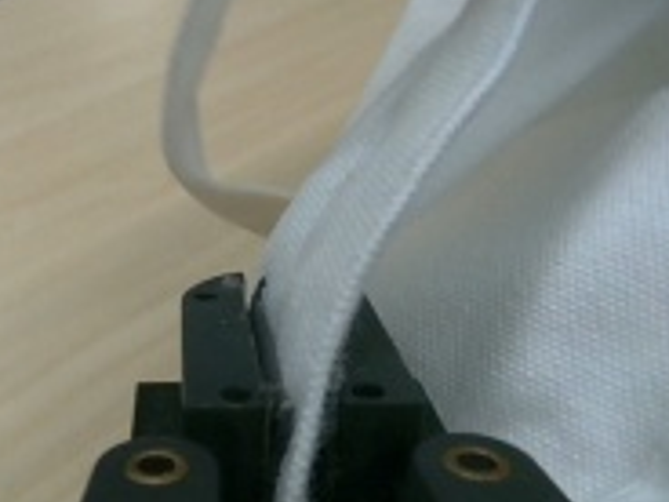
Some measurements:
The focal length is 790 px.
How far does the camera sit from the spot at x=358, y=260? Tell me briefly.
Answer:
About 9.7 centimeters.
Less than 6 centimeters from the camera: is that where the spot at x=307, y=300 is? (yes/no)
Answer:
no
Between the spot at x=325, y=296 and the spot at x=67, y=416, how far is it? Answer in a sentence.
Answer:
My estimate is 16.1 centimeters.
